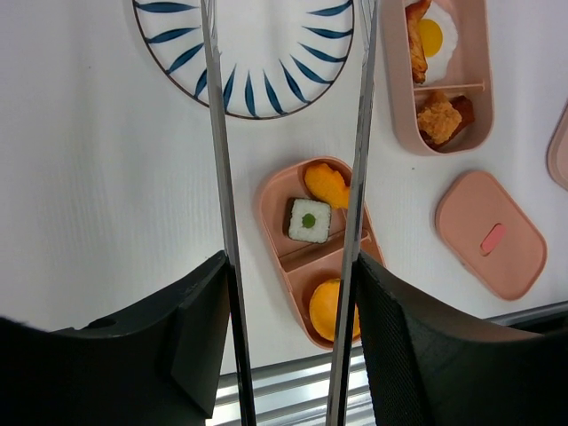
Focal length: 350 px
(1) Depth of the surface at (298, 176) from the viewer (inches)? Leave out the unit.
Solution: 13.9
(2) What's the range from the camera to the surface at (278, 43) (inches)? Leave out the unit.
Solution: 13.0
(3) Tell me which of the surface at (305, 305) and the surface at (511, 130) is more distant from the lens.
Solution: surface at (511, 130)
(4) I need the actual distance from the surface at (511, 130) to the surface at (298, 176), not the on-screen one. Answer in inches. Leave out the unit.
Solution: 11.5
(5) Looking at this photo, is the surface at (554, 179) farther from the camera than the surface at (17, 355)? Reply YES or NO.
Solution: YES
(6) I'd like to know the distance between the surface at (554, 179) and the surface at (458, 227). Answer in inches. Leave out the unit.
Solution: 6.7
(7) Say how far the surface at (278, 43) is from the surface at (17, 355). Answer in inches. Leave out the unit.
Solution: 13.5
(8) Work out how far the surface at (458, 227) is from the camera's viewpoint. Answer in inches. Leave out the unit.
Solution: 16.4
